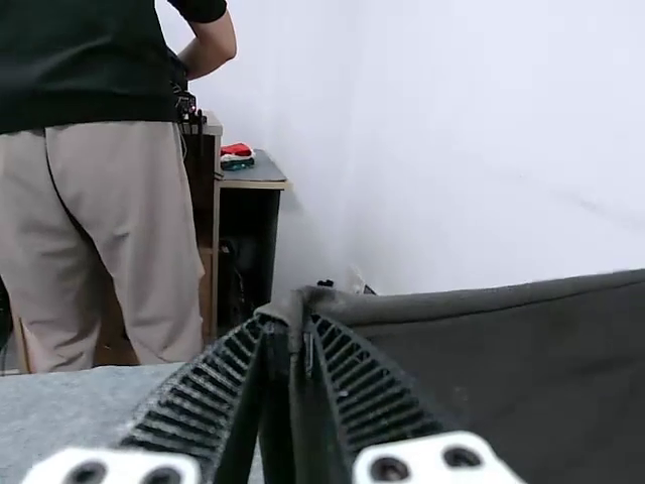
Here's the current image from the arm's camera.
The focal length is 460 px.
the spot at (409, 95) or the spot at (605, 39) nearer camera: The spot at (605, 39).
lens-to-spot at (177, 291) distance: 81.9 cm.
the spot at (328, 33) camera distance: 134.9 cm.
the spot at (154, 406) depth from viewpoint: 8.7 cm.
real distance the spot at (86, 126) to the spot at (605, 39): 76.1 cm.
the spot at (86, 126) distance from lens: 66.1 cm.
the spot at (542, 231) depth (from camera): 80.9 cm.
